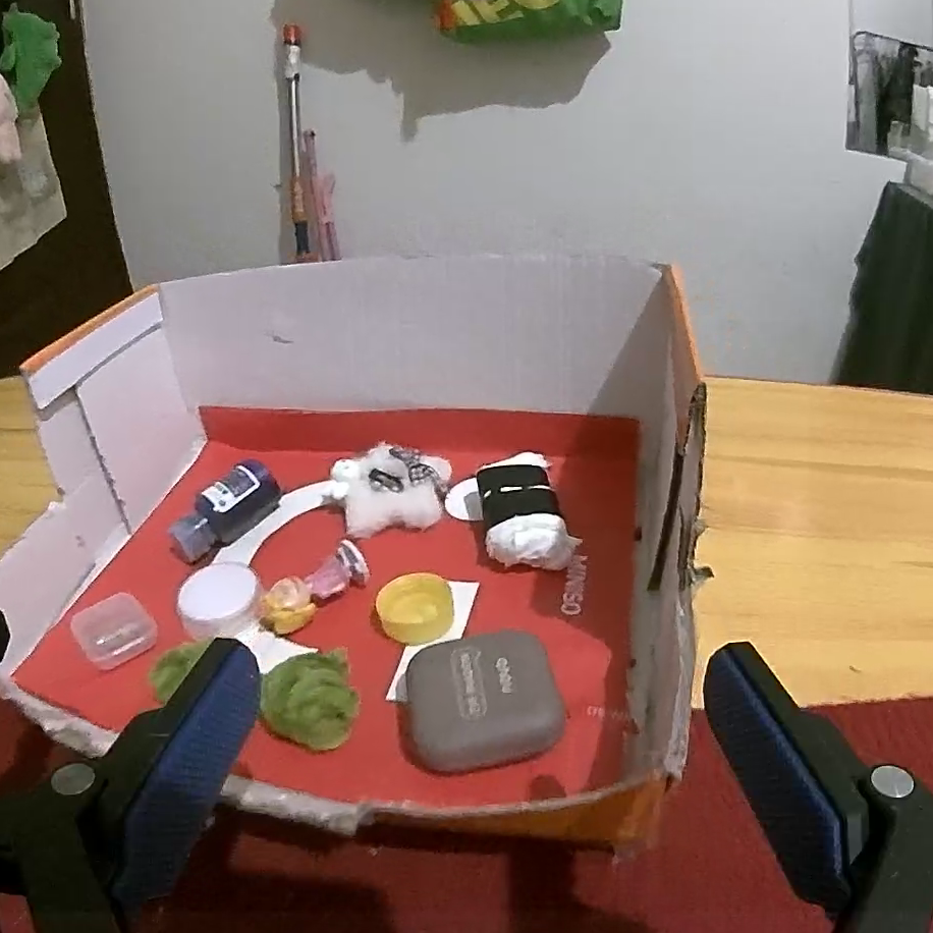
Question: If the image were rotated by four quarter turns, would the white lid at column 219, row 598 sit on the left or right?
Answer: left

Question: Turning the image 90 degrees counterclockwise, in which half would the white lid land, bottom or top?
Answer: bottom

